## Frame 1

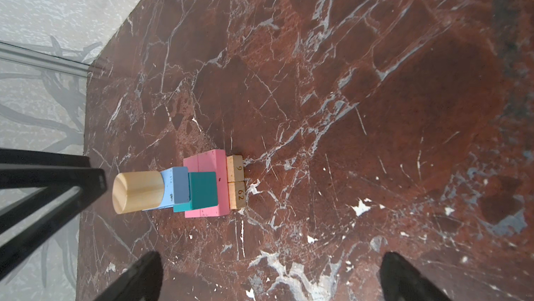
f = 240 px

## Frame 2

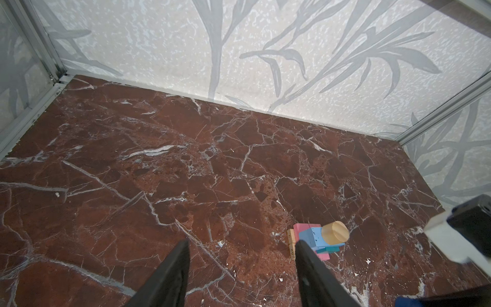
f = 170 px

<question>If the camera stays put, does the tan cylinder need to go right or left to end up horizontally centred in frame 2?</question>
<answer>left</answer>
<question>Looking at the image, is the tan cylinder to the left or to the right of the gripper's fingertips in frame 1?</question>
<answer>left</answer>
